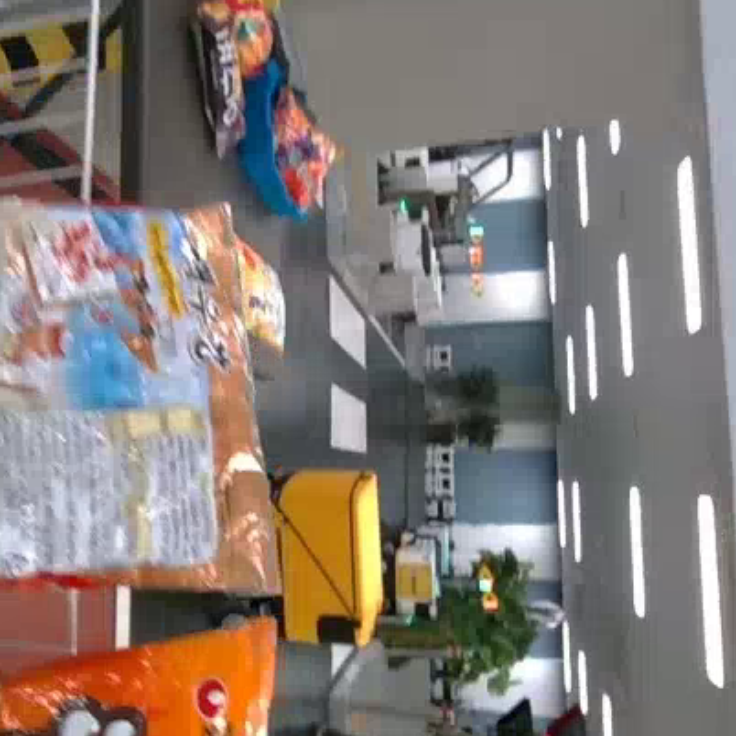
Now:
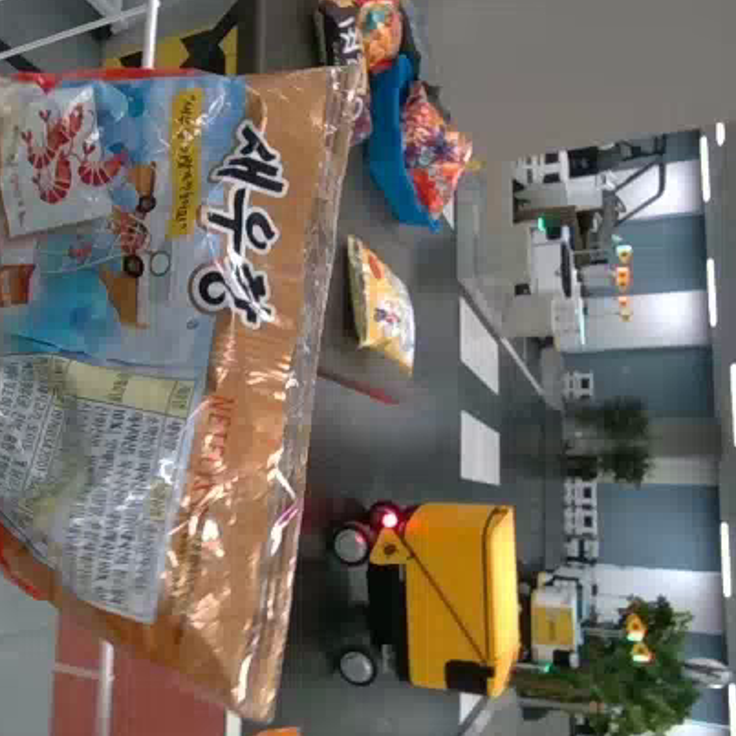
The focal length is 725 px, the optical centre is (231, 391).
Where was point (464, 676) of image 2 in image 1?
[334, 628]
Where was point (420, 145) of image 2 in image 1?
[289, 146]
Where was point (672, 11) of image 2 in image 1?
[504, 36]
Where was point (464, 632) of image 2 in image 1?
[333, 589]
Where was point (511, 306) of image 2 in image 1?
[377, 284]
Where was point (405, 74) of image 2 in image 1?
[275, 79]
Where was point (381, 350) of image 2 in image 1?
[255, 333]
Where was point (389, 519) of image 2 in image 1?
hidden
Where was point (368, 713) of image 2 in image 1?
hidden
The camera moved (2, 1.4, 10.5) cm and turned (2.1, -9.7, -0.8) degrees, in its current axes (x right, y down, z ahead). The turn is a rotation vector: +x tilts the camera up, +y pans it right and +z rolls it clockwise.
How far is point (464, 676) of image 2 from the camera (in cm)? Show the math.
Same point in image 1: (334, 628)
Lens distortion: small
Without the rotation = (334, 628) rotated by (-2.1, 9.7, 0.8) degrees = (462, 670)
Shift in y = 670 - 676 = -6 px, too small to triangulate
Depth ≈ 280.8 cm
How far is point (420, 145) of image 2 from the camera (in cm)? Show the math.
Same point in image 1: (289, 146)
Lens distortion: small
Without the rotation = (289, 146) rotated by (-2.1, 9.7, 0.8) degrees = (417, 170)
Shift in y = 170 - 145 = 25 px
Pixels from centre = 170 - 391 = -221 px
Depth = (focal length * move down - pixels from centre * move ahead) / shift = (725 * 1.4 - (-221) * 10.5) / 25 = (1015 - (-2320.5)) / 25 = 3335.5 / 25 = 133.4 cm
